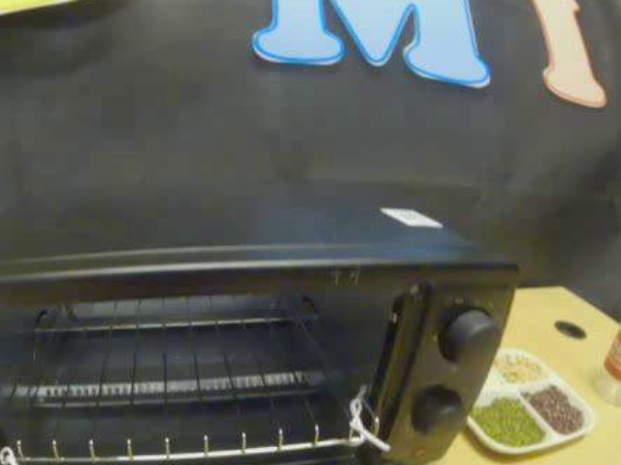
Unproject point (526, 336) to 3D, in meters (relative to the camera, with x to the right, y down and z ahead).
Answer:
(0.306, 0.137, 0.557)

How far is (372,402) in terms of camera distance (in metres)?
0.263

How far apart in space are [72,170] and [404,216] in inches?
14.62

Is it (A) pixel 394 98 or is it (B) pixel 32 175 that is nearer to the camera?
(B) pixel 32 175

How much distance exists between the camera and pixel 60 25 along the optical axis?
16.26 inches

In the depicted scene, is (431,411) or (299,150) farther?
(299,150)

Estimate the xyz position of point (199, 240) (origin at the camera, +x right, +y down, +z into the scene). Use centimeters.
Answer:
(-5.9, 0.4, 23.4)

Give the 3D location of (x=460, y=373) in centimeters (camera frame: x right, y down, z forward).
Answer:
(9.9, 9.2, 26.0)

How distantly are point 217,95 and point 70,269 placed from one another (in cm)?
38.0

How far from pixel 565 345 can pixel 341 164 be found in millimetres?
406

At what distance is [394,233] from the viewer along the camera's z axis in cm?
28.1

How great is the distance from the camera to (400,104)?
58.2cm

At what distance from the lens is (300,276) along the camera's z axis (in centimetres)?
21.4

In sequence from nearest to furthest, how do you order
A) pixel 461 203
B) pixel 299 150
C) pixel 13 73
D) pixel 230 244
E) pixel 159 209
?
pixel 230 244 → pixel 159 209 → pixel 13 73 → pixel 299 150 → pixel 461 203

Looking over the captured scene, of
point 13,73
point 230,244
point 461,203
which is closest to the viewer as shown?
point 230,244

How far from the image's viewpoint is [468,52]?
23.58 inches

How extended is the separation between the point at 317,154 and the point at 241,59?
0.531 ft

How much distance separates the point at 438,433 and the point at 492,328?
3.36 inches

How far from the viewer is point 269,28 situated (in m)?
0.503

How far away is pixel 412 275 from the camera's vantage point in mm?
234

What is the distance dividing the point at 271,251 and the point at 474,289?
120mm

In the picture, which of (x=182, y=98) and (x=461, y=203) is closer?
(x=182, y=98)

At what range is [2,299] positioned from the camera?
17.1 cm
